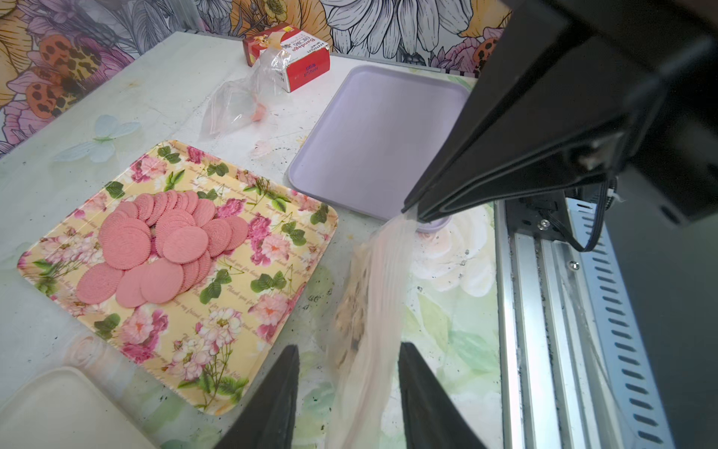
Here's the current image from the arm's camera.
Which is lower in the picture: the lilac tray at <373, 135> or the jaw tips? The jaw tips.
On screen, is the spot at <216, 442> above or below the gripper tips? Below.
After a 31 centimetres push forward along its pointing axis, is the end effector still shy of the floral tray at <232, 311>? No.
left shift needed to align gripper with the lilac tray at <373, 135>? No.
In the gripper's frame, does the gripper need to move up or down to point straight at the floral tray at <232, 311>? down
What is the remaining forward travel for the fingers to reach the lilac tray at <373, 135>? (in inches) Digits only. 13.6
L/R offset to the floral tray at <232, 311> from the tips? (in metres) 0.121 left
